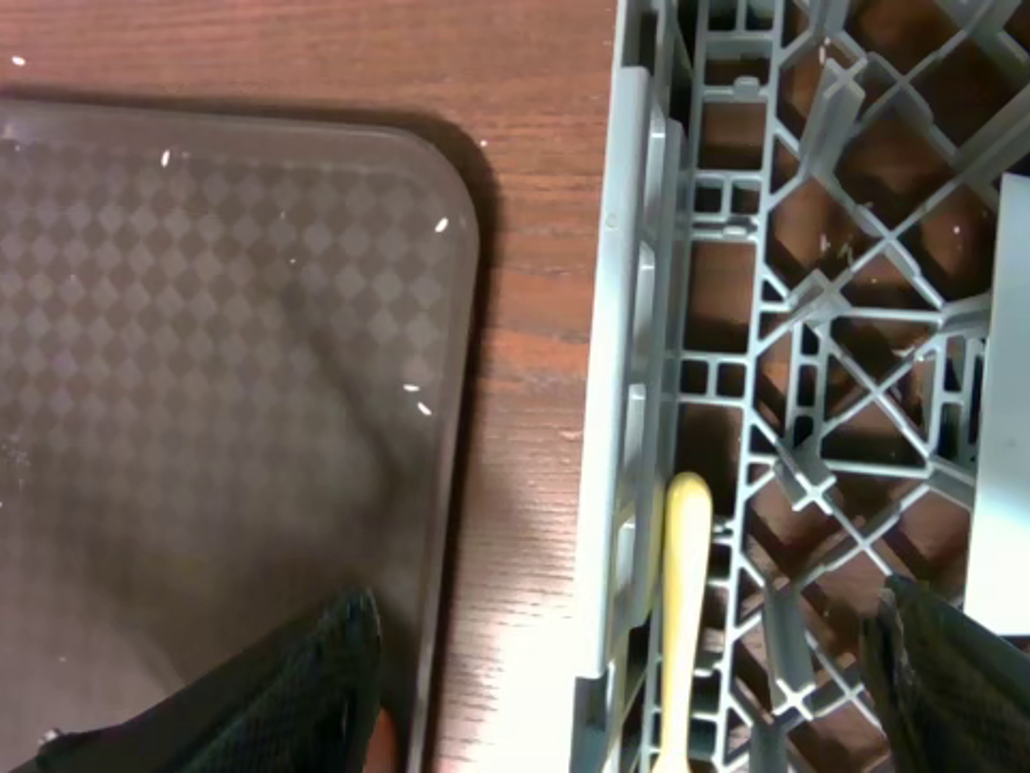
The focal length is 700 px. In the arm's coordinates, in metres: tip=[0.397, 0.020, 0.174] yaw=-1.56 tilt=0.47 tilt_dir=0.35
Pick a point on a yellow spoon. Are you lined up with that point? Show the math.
Yellow spoon: at (689, 494)
Where the gripper would land: (689, 490)
Gap right in the picture: about 0.000 m
Gap up in the picture: about -0.002 m
Picture right, in the arm's axes = (cos(yaw), sin(yaw)) = (cos(-1.56), sin(-1.56)) = (0.011, -1.000)
Picture up, in the arm's axes = (-sin(yaw), cos(yaw)) = (1.000, 0.011)
Move = gap right * picture right + gap up * picture up = 0.000 * (0.011, -1.000) + (-0.002) * (1.000, 0.011) = (-0.002, 0.000) m
Target = tip + move = (0.397, 0.020) + (-0.002, 0.000) = (0.395, 0.020) m
Length of the move = sqrt((-0.002)^2 + 0.000^2) = 0.002 m
Lined up (within 0.02 m)? 0.002 < 0.02, so yes
